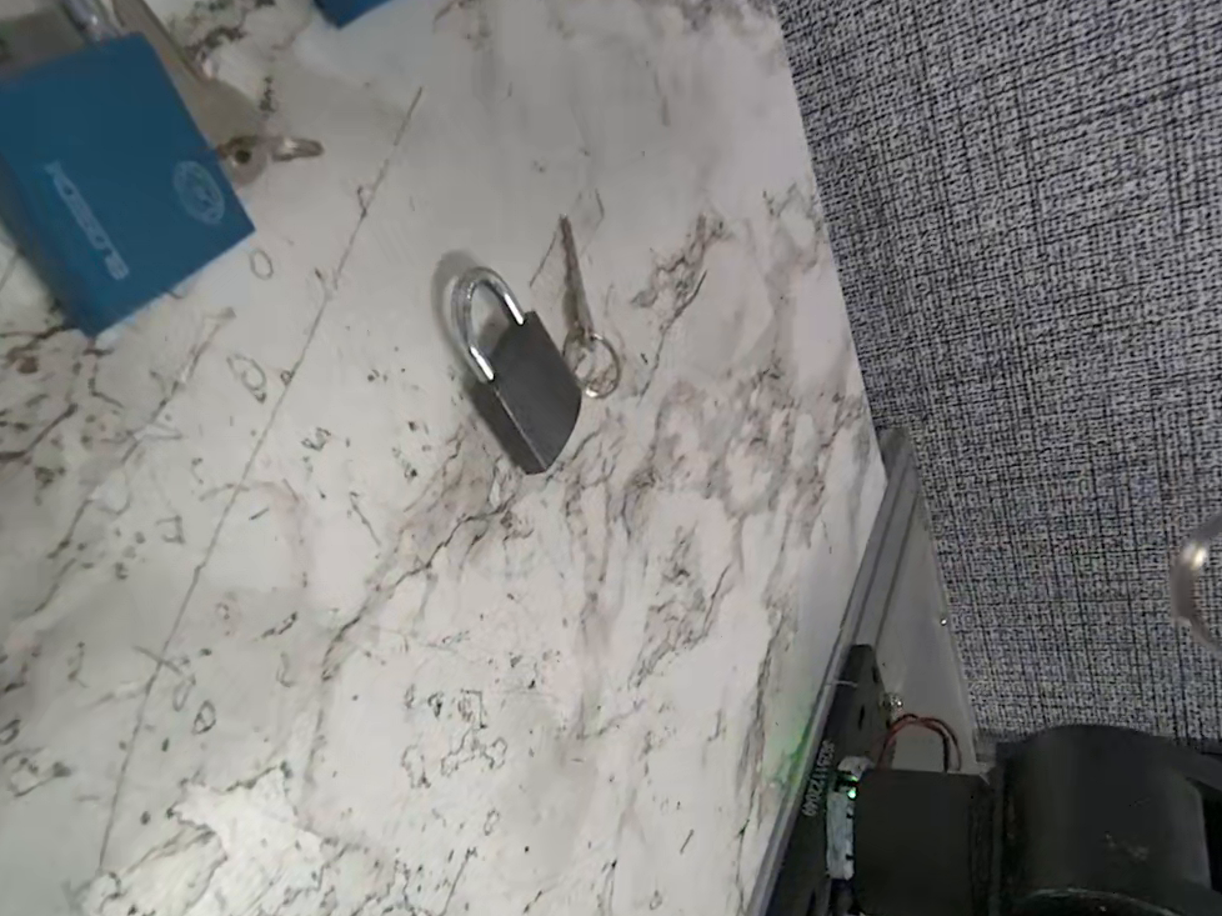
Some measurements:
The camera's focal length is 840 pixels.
Query: Cutting the photo along a vertical line between the black padlock at <527, 394> and the blue padlock at <85, 155>, which half, left or right, would the black padlock at <527, 394> end up in?
Result: Right
Query: If the black padlock at <527, 394> tows the blue padlock at <85, 155> behind it, which way is the pair heading in the image, left or right?
Result: Right
Query: Sweeping a ruler's edge bottom-to-top across the picture, which object does it meet first, the black padlock at <527, 394> or the blue padlock at <85, 155>?
Result: The black padlock
Query: If a torch held at the camera lights two identical objects, which ends up lit more weakly, the black padlock at <527, 394> or the blue padlock at <85, 155>?
Result: The black padlock
Query: In a NumPy image array indexed as img[row, col] with row 0 at the top, is the row index of the blue padlock at <85, 155> smaller than that of the black padlock at <527, 394>?
Result: Yes
